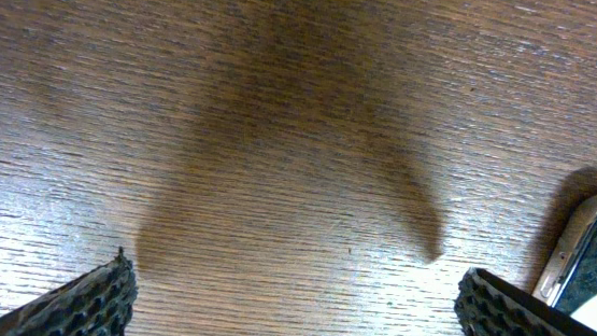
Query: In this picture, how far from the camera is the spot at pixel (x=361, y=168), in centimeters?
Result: It's roughly 9.9 centimeters from the lens.
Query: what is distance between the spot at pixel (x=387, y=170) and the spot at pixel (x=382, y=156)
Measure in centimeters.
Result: About 0.5 centimeters, straight-line.
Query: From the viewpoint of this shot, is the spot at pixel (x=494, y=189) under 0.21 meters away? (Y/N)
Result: Y
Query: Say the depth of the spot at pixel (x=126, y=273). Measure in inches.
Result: The spot at pixel (x=126, y=273) sits about 3.7 inches away.
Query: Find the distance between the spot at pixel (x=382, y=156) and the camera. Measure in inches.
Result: Depth: 3.8 inches.
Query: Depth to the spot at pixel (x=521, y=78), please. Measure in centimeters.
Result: 9.2 centimeters or so.
